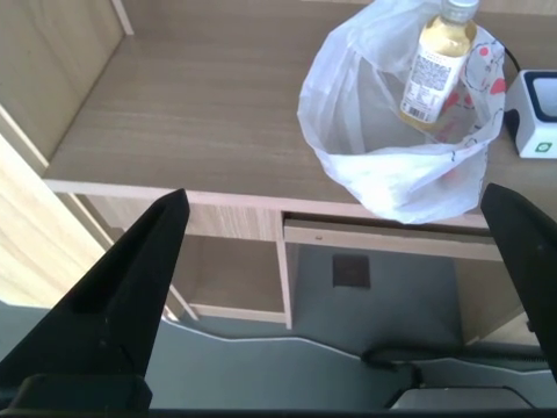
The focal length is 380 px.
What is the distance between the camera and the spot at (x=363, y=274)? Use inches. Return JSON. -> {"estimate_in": 46.5}
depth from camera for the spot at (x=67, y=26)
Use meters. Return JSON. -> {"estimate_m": 0.545}
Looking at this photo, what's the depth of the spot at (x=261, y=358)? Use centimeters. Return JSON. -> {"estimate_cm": 106.6}
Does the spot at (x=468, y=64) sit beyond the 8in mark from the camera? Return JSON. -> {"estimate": true}
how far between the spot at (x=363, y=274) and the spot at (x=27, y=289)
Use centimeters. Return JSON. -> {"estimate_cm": 91.4}
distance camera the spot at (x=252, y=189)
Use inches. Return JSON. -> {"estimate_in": 19.3}
